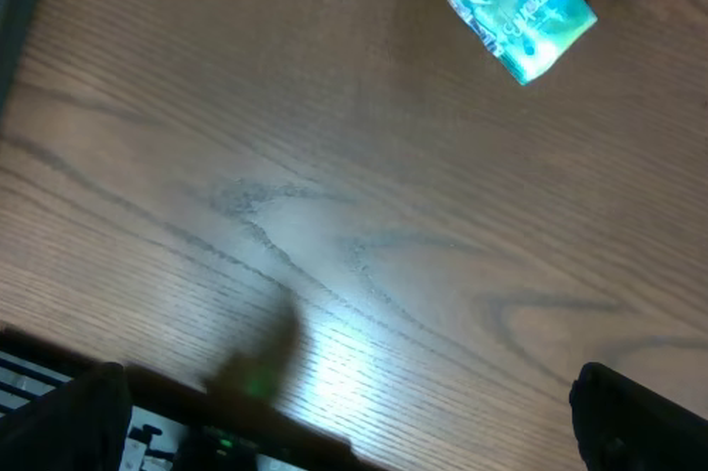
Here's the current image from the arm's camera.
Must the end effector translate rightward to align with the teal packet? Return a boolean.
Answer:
True
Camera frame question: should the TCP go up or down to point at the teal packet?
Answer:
up
